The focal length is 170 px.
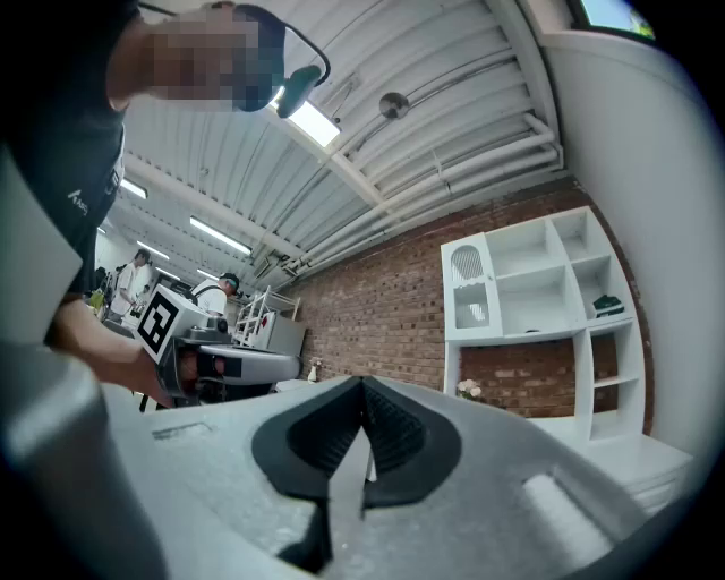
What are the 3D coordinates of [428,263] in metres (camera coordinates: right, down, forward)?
(0.636, -0.233, 1.624)

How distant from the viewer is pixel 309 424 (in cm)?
5.9

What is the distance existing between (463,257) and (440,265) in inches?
19.63

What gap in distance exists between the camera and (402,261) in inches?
74.66

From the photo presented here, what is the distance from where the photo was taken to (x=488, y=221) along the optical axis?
1308mm

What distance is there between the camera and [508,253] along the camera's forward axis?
1.040 m

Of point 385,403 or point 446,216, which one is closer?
point 385,403

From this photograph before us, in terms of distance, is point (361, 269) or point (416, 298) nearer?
point (416, 298)

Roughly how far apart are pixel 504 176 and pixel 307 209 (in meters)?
2.561

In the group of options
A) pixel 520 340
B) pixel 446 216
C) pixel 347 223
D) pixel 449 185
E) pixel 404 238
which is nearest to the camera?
pixel 520 340

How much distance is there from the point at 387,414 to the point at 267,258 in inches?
170.29

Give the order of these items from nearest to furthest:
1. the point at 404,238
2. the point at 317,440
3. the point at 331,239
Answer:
the point at 317,440, the point at 404,238, the point at 331,239

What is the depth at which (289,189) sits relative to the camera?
85.64 inches

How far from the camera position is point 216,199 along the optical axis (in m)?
2.383

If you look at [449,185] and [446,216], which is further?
[446,216]

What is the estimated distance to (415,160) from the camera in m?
1.565

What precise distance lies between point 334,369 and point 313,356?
0.567m

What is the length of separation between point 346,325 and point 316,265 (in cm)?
141.8

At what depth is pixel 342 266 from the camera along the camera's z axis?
279.9cm

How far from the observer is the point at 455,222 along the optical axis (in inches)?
61.89

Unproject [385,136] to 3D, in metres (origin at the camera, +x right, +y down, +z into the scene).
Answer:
(0.213, -1.503, 1.378)

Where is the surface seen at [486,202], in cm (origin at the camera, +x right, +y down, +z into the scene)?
(121.6, -84.5, 139.0)

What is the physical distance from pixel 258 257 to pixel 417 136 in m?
4.419
